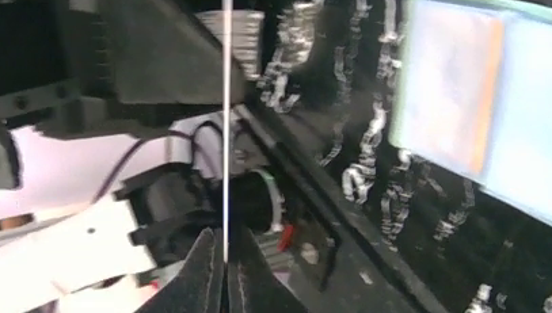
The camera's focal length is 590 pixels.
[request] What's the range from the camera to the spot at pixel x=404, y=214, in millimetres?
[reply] 415 millimetres.
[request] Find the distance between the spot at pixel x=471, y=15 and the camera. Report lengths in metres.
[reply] 0.314 metres.
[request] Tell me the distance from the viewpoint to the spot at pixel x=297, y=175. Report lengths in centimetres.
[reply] 54.3 centimetres.
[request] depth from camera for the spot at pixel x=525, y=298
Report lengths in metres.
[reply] 0.335 metres.
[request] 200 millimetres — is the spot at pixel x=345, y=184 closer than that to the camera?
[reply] No.
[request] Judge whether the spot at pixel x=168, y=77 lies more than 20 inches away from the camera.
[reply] No.
